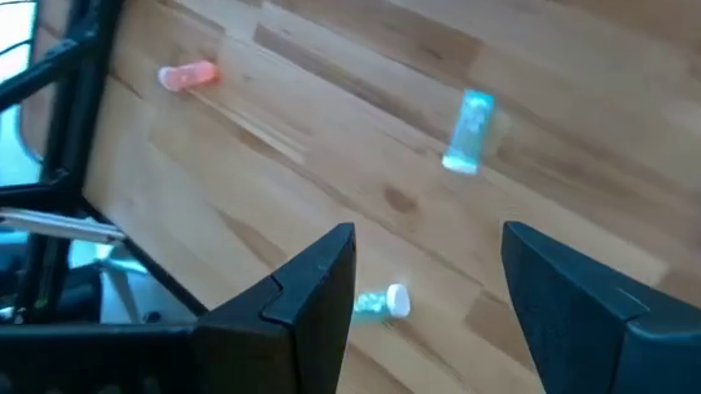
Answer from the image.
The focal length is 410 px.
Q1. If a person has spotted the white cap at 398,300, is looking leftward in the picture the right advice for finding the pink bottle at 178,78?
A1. Yes

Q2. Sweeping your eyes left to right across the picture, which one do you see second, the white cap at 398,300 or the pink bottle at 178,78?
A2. The white cap

